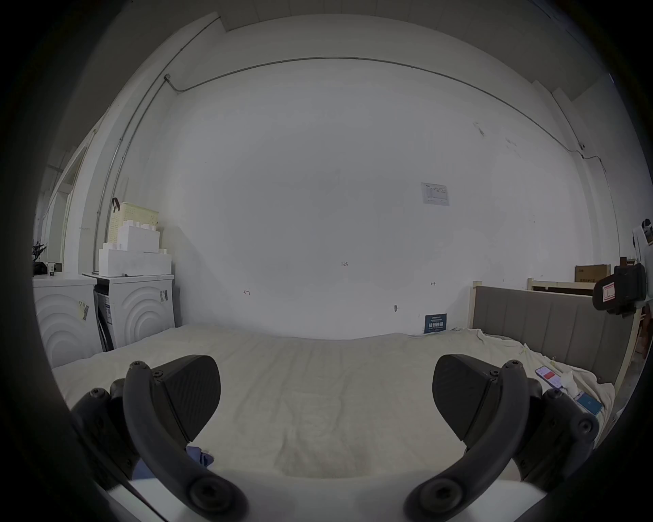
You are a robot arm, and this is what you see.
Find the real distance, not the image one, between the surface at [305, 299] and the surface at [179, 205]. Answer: 131.8cm
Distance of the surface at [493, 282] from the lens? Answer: 114.7cm
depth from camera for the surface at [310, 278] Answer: 119.9cm
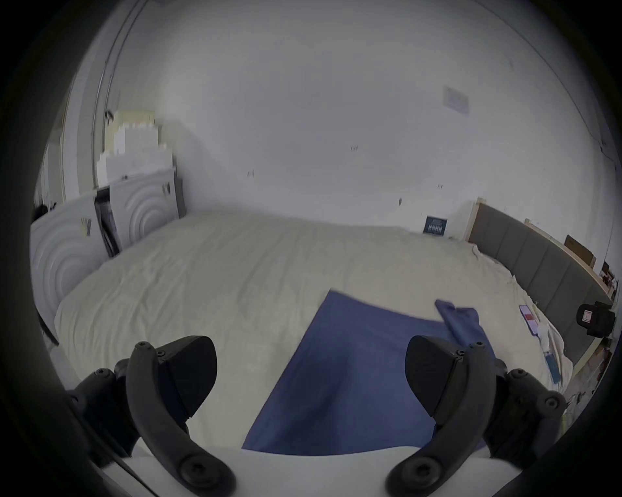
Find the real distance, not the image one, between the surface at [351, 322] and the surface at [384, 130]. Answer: 105.3cm
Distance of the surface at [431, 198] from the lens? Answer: 102.6cm
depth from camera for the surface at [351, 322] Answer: 43.1cm
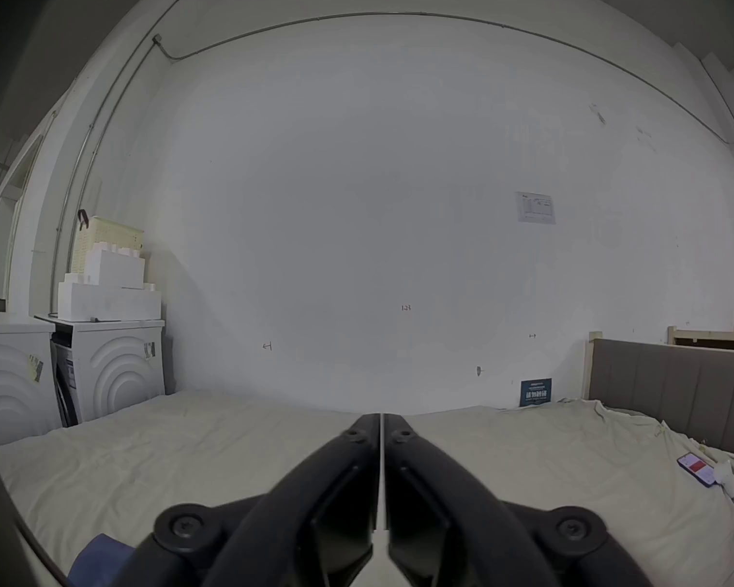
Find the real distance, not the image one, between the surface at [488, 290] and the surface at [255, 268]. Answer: 110.8cm
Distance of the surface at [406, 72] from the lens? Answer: 129.0cm
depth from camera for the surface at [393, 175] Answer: 124.2cm
